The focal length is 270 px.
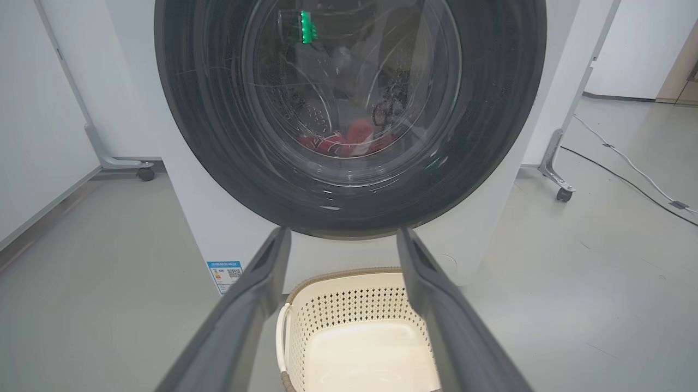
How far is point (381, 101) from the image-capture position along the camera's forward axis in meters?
0.440

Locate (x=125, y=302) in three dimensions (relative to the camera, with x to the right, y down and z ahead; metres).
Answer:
(-0.493, 0.246, 0.571)

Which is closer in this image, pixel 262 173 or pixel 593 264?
pixel 262 173

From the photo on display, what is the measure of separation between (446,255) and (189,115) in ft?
1.620

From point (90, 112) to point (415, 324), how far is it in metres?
1.196

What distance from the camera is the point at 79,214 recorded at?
81.8 cm

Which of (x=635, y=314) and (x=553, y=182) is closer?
(x=635, y=314)

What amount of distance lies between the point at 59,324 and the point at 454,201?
32.32 inches

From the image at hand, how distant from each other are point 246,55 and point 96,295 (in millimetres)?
657

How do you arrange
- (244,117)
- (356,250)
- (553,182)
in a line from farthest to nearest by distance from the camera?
(553,182) > (356,250) > (244,117)

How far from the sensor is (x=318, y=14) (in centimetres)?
34.9

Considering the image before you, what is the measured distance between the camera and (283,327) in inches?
15.51

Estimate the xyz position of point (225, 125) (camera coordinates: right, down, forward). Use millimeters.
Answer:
(-161, -87, 347)

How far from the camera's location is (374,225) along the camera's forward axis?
16.37 inches

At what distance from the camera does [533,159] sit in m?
1.057

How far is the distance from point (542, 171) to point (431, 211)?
36.94 inches

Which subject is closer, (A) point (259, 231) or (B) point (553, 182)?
(A) point (259, 231)

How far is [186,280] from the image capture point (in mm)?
627

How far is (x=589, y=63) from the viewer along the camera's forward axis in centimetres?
84.6

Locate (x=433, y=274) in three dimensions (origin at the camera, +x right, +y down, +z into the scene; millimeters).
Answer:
(22, 22, 70)

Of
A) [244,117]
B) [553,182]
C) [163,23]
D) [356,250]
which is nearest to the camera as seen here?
[163,23]

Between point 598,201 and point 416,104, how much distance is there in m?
0.984

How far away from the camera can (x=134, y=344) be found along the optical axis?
1.631ft
